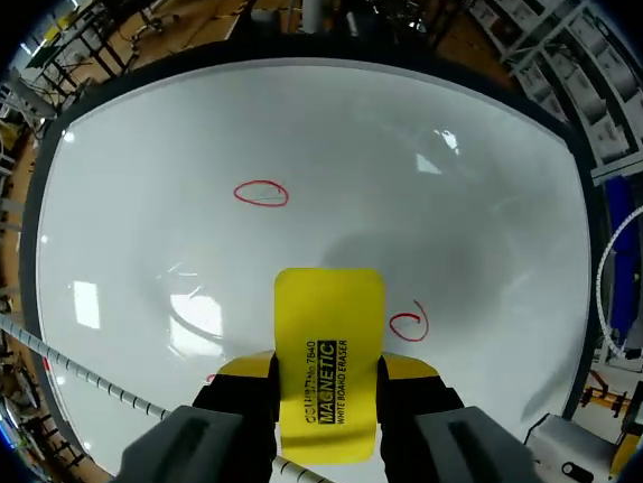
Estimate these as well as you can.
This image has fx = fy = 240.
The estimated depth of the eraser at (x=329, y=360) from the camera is 86 mm.
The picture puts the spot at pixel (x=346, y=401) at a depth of 82 mm.
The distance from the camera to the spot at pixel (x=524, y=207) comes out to 191 mm.
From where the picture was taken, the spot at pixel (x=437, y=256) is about 177 mm away.
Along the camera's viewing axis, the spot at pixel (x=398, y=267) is 173 mm out.
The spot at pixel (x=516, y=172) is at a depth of 196 mm.
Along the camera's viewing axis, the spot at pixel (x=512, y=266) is 181 mm out.
